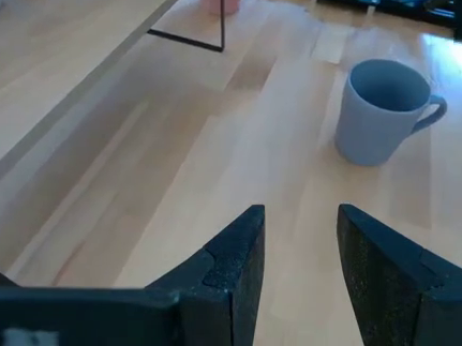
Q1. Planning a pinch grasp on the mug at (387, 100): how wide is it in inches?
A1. 4.6 in

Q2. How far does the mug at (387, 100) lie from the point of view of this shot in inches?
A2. 15.9 in

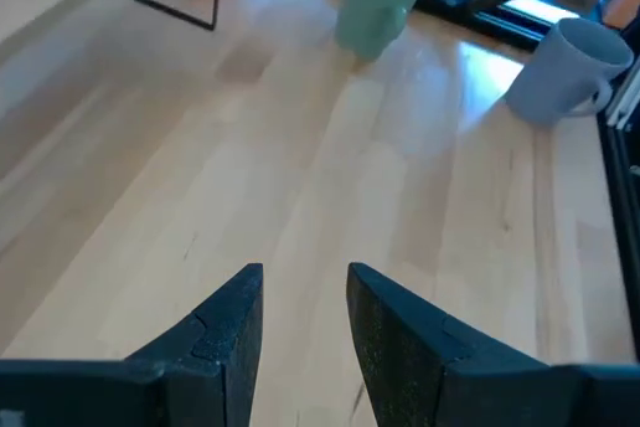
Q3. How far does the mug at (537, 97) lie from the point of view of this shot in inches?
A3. 18.9 in

